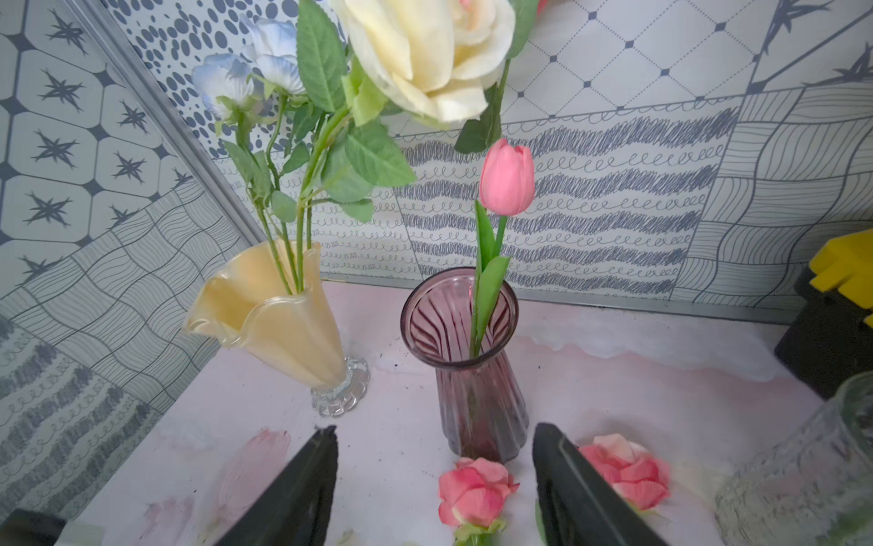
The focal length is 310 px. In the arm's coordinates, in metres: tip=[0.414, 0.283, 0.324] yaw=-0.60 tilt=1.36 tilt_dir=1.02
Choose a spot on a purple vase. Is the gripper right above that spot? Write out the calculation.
Purple vase: pixel (477, 391)
Where the gripper would land: below the picture
Error right in the picture ≈ 0.002 m
Error up in the picture ≈ 0.103 m
Picture right, in the arm's axes = (cos(yaw), sin(yaw)) = (cos(-0.60), sin(-0.60)) = (0.825, -0.565)
Picture up, in the arm's axes = (-sin(yaw), cos(yaw)) = (0.565, 0.825)
Move = error right × picture right + error up × picture up = 0.002 × (0.825, -0.565) + 0.103 × (0.565, 0.825) = (0.060, 0.084) m
Target = tip + move = (0.414, 0.283) + (0.060, 0.084) = (0.474, 0.367) m
Distance to move = √(0.060² + 0.084²) = 0.103 m
Lined up (within 0.02 m)? 0.103 ≥ 0.02, so no
